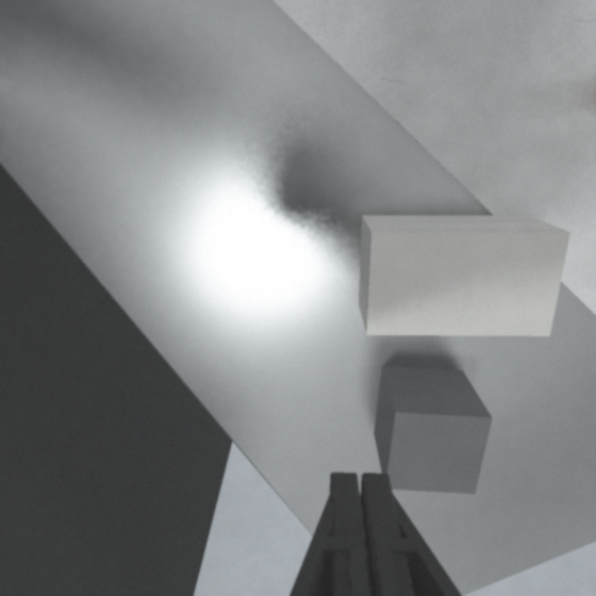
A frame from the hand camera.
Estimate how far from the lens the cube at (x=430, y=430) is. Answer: Approximately 0.200 m.
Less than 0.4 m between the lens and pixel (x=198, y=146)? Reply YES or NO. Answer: YES.
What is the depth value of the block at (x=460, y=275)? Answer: Roughly 0.179 m.
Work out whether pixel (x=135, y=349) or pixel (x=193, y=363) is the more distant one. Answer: Pixel (x=135, y=349) is further.
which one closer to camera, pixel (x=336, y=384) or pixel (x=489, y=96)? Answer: Pixel (x=489, y=96) sits closer.
